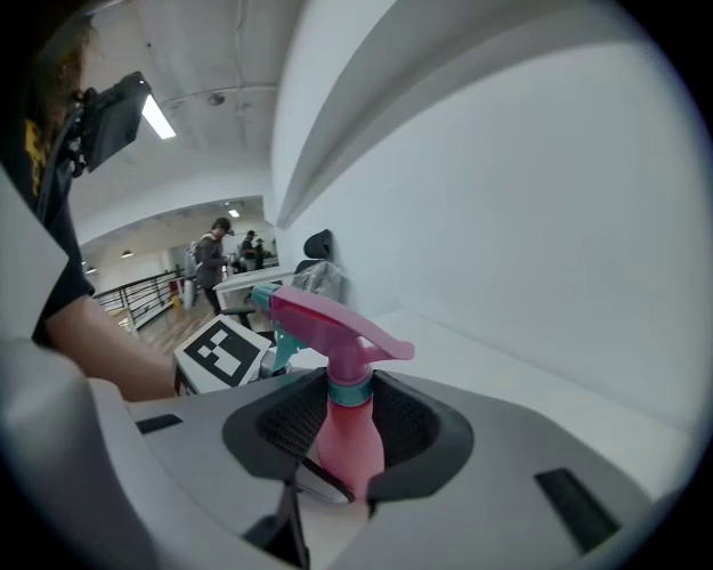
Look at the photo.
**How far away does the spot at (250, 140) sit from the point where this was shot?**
Around 225.5 cm.

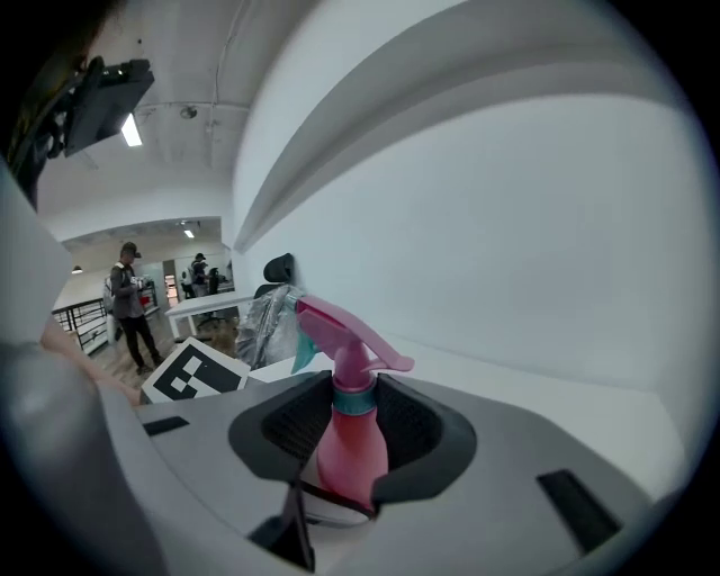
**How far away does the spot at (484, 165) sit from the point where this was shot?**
Around 24.6 cm.

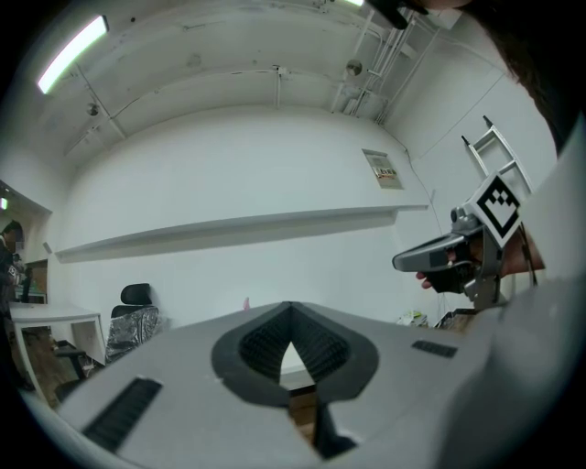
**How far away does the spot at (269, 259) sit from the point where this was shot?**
Around 101.4 cm.

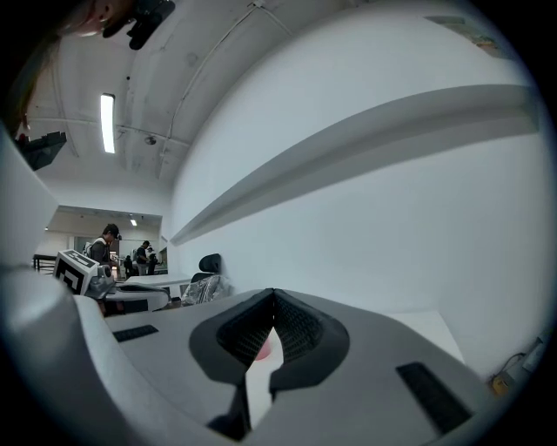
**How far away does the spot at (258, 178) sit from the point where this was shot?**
Around 71.4 cm.

